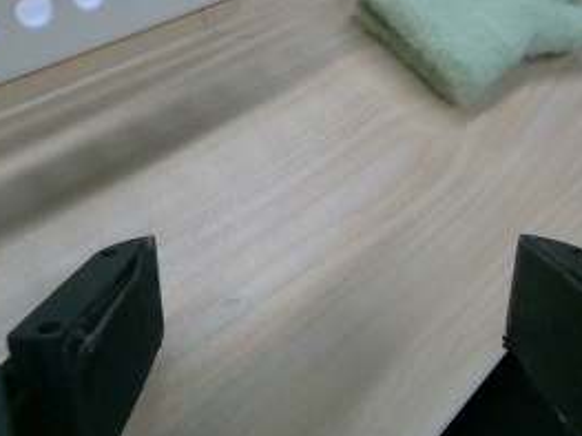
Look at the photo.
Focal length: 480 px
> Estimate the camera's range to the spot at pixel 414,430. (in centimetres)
11.7 centimetres.
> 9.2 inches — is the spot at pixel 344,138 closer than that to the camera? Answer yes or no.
Yes.
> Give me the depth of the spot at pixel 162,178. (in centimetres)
13.5 centimetres.
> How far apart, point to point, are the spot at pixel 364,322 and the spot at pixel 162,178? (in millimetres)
68 millimetres.
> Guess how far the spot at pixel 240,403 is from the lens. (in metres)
0.112 metres.
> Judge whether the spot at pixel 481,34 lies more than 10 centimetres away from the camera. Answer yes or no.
Yes.
